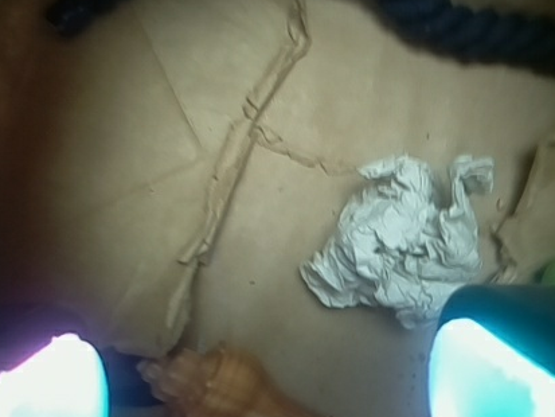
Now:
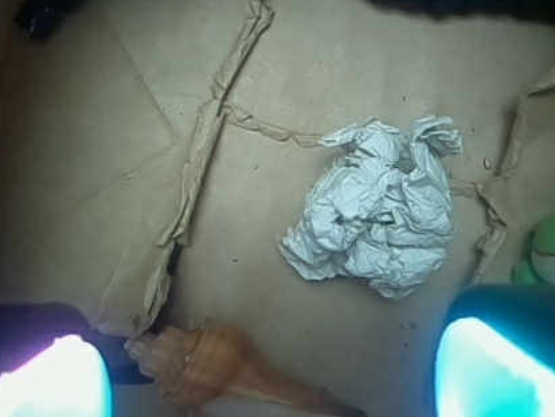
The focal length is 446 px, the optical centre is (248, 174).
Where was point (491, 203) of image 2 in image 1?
[505, 243]
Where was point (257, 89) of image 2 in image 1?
[287, 113]
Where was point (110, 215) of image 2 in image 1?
[128, 226]
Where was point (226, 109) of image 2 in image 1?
[257, 130]
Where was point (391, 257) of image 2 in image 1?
[422, 289]
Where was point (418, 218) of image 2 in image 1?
[453, 253]
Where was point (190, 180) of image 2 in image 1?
[214, 197]
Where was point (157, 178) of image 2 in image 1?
[180, 192]
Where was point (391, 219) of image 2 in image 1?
[424, 252]
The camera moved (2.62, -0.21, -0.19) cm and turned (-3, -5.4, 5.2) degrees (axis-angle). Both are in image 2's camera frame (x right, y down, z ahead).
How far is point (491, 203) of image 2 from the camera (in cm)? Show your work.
In image 1: (505, 243)
Lens distortion: too large to triangulate
Depth by eye ≈ 15.9 cm
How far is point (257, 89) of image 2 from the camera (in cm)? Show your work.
In image 1: (287, 113)
Lens distortion: small
With the camera's turn undone = (287, 113) rotated by (3, 5.4, -5.2) degrees = (323, 83)
Disparity in x = 323 - 257 = 66 px
Pixels from centre = 323 - 248 = 75 px
Depth = (focal length * move right - pixels from centre * move ahead) / disparity = (446 * 2.62 - 75 * (-0.19)) / 66 = (1168.52 - (-14.25)) / 66 = 1182.77 / 66 = 17.9 cm
